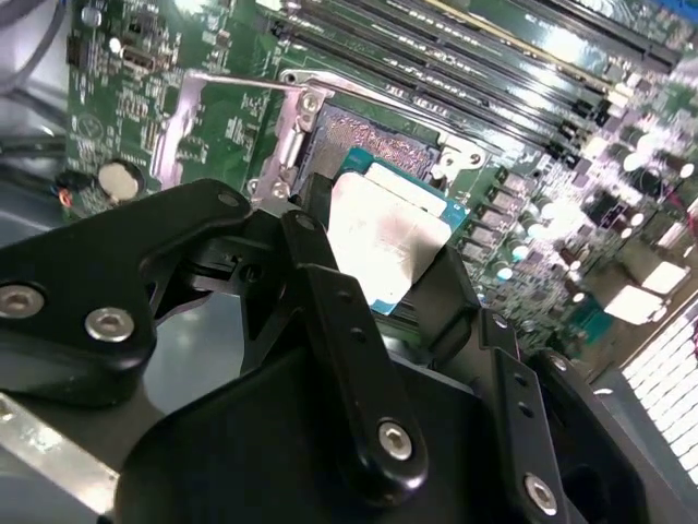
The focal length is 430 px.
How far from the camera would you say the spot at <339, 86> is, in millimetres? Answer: 193 millimetres.
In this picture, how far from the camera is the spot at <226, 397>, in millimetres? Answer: 67 millimetres.
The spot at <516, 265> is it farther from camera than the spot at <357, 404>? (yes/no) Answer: Yes.
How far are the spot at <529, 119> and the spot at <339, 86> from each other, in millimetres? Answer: 88 millimetres.
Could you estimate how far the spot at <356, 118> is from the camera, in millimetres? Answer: 199 millimetres.
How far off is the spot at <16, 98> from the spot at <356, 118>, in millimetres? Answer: 177 millimetres.
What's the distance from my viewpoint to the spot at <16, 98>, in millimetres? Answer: 220 millimetres.
